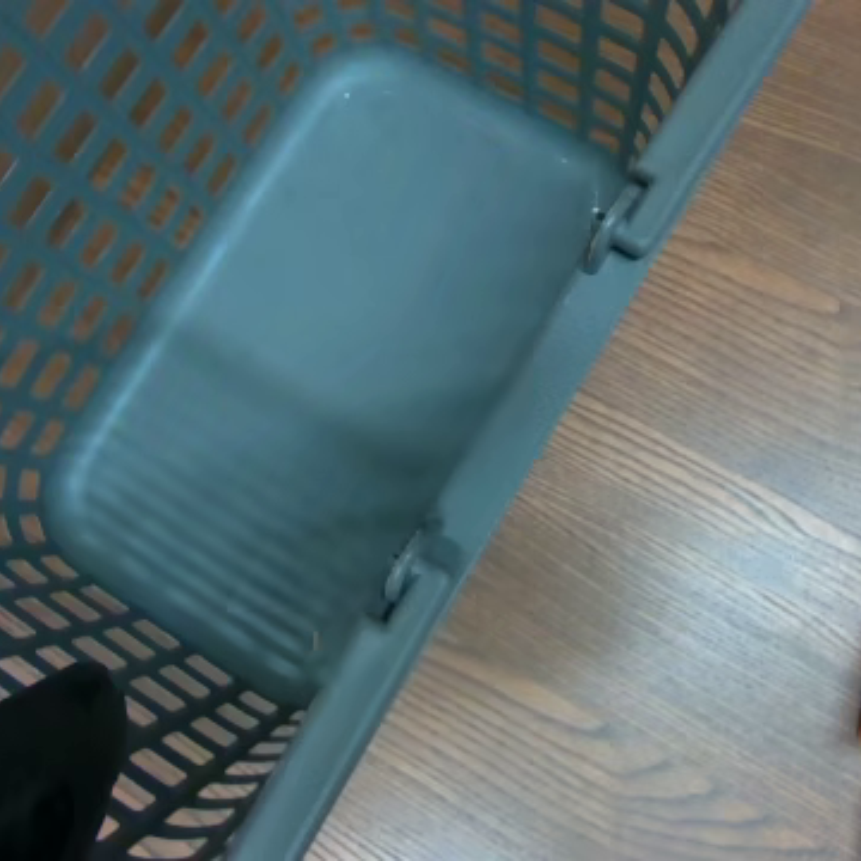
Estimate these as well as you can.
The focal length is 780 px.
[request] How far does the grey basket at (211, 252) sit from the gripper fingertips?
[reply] 0.440 metres
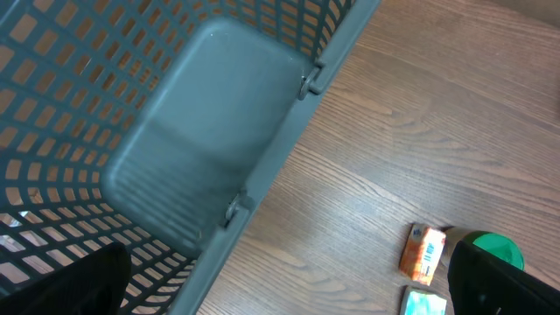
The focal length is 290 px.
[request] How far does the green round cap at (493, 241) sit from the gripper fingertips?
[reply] 0.373 metres
